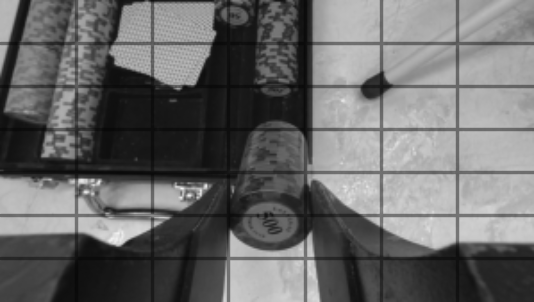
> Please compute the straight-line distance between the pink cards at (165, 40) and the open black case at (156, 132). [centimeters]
About 9.2 centimetres.
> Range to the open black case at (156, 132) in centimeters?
About 28.6 centimetres.
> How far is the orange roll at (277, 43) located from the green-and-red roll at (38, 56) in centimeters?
About 22.7 centimetres.
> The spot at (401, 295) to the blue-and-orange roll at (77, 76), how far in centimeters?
About 30.5 centimetres.
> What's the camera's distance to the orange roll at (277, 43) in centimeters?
About 25.5 centimetres.
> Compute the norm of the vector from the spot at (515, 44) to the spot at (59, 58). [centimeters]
About 45.9 centimetres.
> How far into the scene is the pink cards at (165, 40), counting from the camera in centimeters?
About 28.6 centimetres.
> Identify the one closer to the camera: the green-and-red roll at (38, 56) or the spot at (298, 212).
The spot at (298, 212).
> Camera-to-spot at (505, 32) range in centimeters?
About 29.2 centimetres.
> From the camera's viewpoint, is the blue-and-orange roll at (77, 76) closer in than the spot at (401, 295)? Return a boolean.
False
